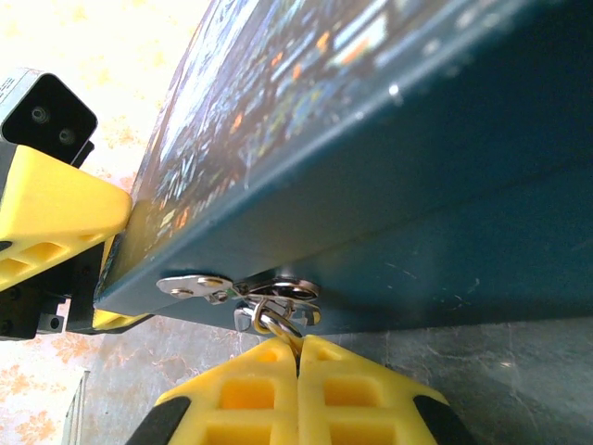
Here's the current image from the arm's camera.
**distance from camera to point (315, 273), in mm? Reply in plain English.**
Point (315, 273) is at a depth of 78 millimeters.

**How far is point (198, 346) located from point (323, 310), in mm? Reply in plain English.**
The direct distance between point (198, 346) and point (323, 310) works out to 157 millimeters.

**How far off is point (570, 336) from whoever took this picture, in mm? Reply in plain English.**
Point (570, 336) is at a depth of 72 millimeters.

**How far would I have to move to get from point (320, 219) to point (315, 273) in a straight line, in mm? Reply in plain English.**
The actual distance between point (320, 219) and point (315, 273) is close to 28 millimeters.

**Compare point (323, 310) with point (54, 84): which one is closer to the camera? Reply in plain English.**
Comparing point (323, 310) with point (54, 84), the nearer to the camera is point (323, 310).

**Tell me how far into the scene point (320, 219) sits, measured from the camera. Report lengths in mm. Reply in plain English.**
The camera sees point (320, 219) at a depth of 52 millimeters.

